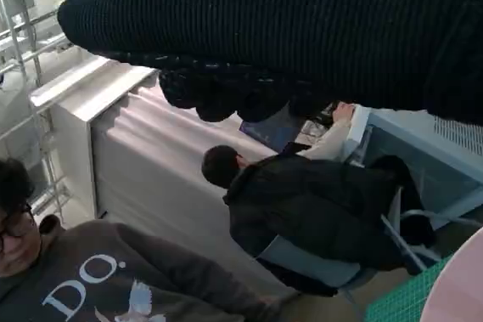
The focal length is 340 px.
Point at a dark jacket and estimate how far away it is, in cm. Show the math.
Location: (322, 205)
Edge pixels: (311, 253), (320, 160)
Apparent span = sqrt((320 - 311)**2 + (253 - 160)**2) = 93 px
Actual span ~ 31.3 cm
Depth = focal length * actual span / apparent span = 340 * 31.3 / 93 = 114.4 cm
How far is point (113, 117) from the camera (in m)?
3.07
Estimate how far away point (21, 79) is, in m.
2.58
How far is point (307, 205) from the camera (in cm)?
115.0
